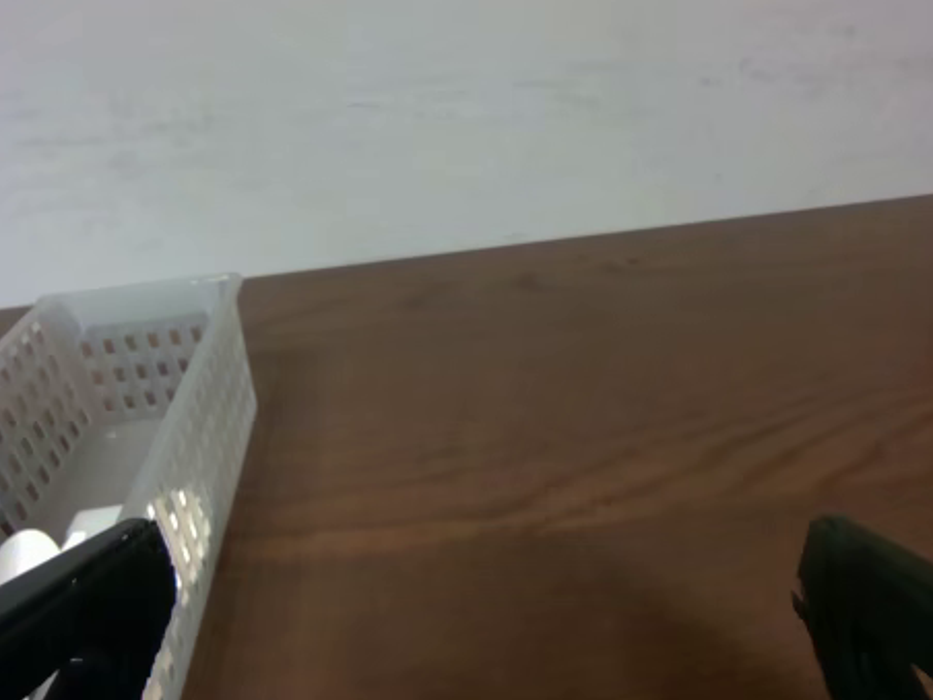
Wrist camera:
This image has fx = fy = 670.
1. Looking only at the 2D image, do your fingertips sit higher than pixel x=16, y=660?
yes
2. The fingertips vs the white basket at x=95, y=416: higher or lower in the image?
lower
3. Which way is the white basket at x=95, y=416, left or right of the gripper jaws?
left
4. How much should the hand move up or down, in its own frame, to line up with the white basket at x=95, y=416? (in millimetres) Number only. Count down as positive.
156
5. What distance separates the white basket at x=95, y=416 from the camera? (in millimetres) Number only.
423
